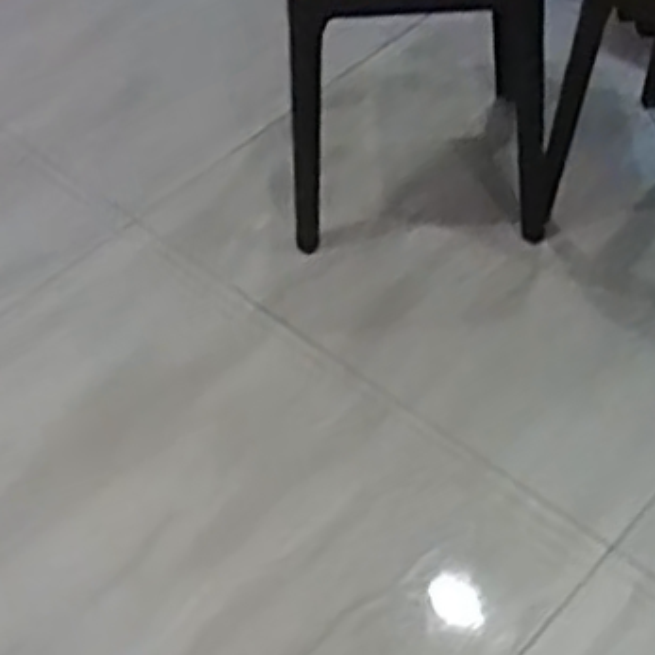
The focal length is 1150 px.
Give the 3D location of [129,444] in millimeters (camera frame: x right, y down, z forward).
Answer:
(-235, 139, 1376)

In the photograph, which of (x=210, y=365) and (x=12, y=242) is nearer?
(x=210, y=365)

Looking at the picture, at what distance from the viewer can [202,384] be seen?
55.83 inches

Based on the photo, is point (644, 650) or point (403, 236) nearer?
point (644, 650)

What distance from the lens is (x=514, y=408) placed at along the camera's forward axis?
4.393 feet

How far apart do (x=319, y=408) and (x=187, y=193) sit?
420 mm

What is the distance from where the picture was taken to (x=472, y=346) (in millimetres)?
1412

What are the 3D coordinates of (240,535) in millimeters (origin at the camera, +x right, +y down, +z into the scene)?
(-92, 222, 1233)

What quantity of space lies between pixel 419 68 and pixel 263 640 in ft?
3.013

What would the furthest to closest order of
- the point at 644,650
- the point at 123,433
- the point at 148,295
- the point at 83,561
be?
the point at 148,295 → the point at 123,433 → the point at 83,561 → the point at 644,650

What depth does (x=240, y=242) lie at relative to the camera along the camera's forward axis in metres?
1.527

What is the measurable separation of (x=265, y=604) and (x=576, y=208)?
0.683 m

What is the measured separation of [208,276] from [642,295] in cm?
56.1

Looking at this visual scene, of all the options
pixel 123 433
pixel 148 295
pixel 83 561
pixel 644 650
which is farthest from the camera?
pixel 148 295

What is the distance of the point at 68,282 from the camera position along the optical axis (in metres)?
1.563

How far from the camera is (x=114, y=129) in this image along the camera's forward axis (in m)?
1.765

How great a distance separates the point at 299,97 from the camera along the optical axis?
1.364m

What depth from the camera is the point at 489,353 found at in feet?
4.600

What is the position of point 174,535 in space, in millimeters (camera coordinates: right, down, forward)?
(-165, 225, 1252)

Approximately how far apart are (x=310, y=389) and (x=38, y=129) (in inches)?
29.03

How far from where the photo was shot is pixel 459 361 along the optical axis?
139.9 centimetres

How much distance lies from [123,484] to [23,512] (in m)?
0.115

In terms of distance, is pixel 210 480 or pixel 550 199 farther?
pixel 550 199
